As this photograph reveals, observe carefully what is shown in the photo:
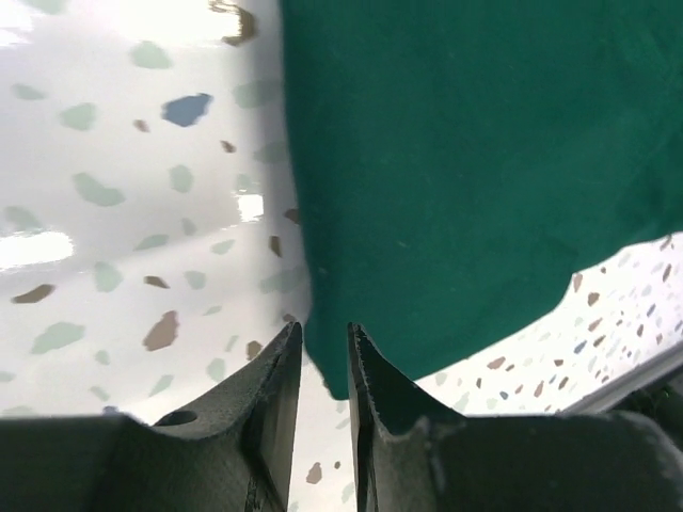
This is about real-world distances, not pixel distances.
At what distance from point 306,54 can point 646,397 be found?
60.7 centimetres

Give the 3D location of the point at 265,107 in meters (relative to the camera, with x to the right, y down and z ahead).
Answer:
(-0.036, -0.066, 0.180)

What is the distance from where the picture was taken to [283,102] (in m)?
0.183

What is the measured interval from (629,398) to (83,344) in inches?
23.78

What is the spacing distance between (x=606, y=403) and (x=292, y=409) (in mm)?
511

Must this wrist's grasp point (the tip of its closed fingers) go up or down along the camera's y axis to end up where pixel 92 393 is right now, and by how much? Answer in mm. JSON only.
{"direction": "down", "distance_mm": 38}

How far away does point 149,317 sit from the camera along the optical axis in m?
0.191

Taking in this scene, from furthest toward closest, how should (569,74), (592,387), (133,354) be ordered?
(592,387) > (569,74) > (133,354)

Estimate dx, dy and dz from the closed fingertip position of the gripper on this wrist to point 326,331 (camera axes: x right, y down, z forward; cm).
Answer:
(-0.3, 1.0, 5.1)

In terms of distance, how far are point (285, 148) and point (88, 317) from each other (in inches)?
4.47

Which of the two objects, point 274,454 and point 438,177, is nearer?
point 274,454

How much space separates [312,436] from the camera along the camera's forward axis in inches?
10.76

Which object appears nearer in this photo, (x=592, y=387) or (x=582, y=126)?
(x=582, y=126)

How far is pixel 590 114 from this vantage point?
0.835 feet

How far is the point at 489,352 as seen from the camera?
336 millimetres

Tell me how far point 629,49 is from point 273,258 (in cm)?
25.1

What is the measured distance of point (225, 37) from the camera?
0.163 metres

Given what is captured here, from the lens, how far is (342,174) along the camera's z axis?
0.585ft

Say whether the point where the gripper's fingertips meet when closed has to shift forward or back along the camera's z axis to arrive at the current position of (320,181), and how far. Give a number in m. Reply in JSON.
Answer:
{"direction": "forward", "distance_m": 0.028}

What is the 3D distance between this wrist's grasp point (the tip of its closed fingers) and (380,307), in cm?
6.1

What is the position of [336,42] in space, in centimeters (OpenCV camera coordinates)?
(-0.5, -8.8, 16.8)

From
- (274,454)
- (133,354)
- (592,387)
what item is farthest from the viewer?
(592,387)

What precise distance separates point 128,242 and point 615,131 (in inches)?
11.82

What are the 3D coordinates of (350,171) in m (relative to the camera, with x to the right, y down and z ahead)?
(0.001, -0.038, 0.179)

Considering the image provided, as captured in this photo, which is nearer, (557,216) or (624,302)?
(557,216)

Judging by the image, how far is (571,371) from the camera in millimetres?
422

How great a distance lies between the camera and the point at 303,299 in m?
0.229
